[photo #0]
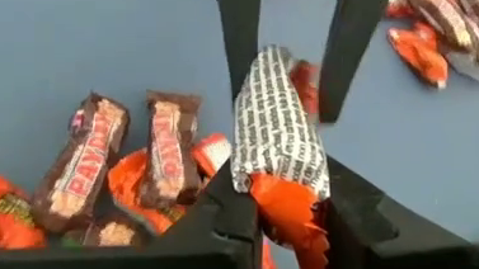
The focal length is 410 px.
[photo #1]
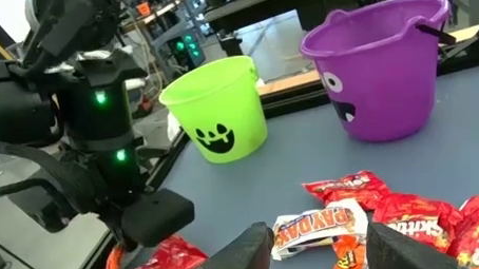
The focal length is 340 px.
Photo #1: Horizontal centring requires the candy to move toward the left.
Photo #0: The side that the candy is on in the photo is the left.
